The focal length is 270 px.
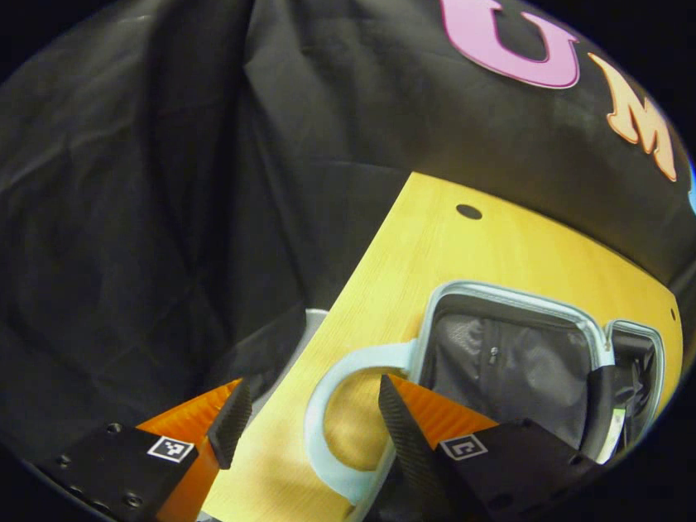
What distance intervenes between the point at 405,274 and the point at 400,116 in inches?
16.09

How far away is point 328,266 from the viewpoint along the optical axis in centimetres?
86.8

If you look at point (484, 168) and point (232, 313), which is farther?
point (232, 313)

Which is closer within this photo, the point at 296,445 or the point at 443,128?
the point at 296,445

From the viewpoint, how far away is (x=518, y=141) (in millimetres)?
421

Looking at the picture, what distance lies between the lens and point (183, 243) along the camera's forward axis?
1.702 ft

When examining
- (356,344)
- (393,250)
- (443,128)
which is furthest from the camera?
(443,128)

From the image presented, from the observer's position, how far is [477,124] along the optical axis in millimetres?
440

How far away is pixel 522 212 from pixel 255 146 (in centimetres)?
69.5

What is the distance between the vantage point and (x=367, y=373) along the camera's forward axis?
22.4cm

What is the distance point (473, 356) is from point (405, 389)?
154mm

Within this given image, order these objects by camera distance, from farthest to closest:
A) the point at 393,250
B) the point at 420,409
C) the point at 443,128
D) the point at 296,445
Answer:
the point at 443,128, the point at 393,250, the point at 296,445, the point at 420,409

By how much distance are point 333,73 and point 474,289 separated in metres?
0.569

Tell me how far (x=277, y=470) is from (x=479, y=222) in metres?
0.522

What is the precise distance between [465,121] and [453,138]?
0.056m

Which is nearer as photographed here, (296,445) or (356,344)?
(296,445)

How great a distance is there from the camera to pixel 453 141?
0.494 m

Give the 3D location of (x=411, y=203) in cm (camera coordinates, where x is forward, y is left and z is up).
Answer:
(48.9, -12.4, 12.4)

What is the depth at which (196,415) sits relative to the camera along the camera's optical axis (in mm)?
77

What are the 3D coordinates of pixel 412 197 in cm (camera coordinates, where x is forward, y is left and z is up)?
(51.0, -13.2, 14.5)

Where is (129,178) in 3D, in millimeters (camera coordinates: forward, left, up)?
(356, 411, 191)

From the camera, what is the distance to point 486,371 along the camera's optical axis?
0.219 metres

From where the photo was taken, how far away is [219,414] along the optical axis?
8.0cm
